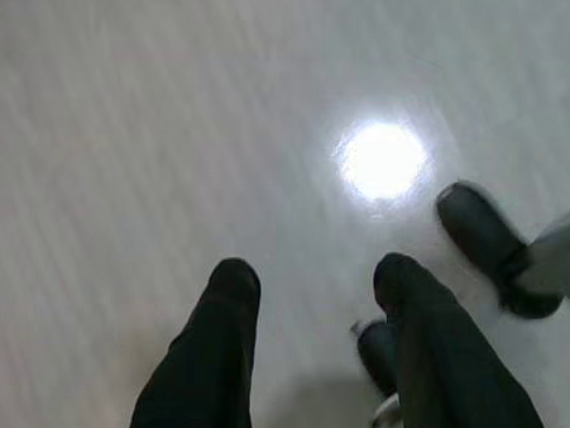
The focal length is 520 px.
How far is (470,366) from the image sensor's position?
68 mm

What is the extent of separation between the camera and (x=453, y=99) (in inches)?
25.40

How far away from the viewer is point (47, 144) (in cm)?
66.4

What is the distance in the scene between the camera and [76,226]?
0.651 metres

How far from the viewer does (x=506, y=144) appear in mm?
637

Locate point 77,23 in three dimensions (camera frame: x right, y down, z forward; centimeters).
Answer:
(-27.7, -25.4, 67.9)

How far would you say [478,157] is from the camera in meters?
0.638

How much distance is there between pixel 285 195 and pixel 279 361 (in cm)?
19.9

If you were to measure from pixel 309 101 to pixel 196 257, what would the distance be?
0.787 feet

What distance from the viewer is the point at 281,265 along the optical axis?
0.633 meters

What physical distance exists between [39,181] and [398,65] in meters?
0.482

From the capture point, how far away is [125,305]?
0.638m

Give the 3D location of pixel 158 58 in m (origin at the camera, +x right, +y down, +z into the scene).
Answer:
(-0.165, -0.201, 0.667)

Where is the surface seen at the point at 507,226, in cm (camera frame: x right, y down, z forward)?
(23.7, 1.3, 55.4)

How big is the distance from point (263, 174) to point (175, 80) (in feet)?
0.554

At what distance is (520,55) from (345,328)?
1.324 feet

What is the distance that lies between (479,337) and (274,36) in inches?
25.13

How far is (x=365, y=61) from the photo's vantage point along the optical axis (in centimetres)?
65.3
